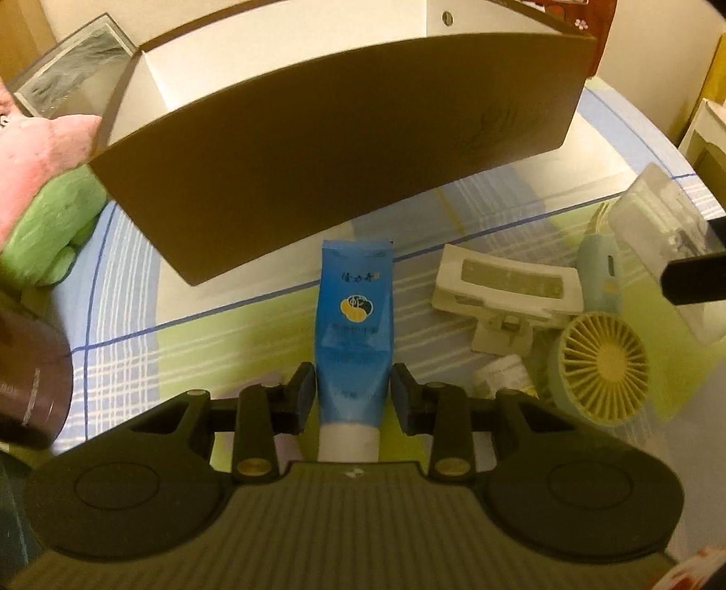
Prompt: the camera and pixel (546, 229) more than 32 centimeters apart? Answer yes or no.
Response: No

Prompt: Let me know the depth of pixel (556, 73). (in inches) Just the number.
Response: 6.9

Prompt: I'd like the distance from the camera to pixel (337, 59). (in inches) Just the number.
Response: 5.0

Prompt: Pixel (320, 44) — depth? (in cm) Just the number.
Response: 31.5

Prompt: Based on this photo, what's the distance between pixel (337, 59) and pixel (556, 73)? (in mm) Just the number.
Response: 168

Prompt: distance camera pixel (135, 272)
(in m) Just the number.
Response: 0.226

